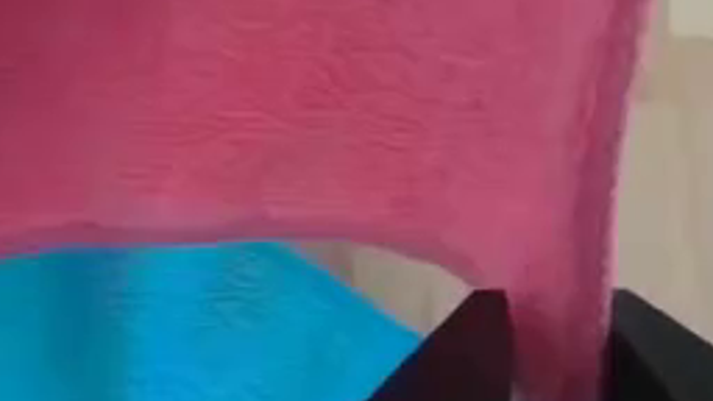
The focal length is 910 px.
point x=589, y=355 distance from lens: 4 in.
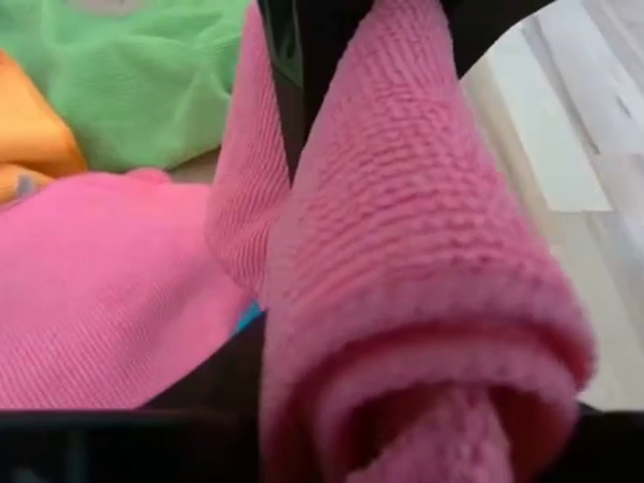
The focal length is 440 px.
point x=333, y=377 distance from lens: 2 in.
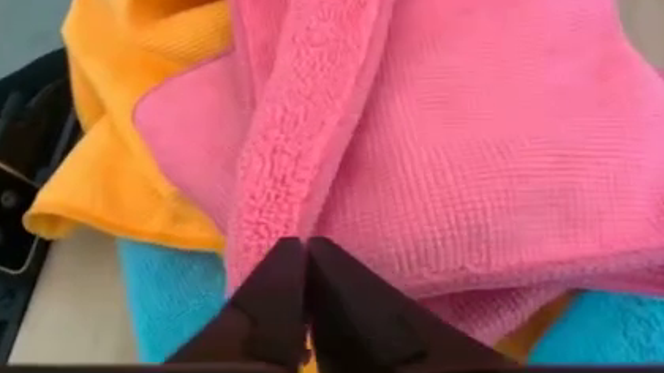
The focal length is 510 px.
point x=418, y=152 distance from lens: 5 in.
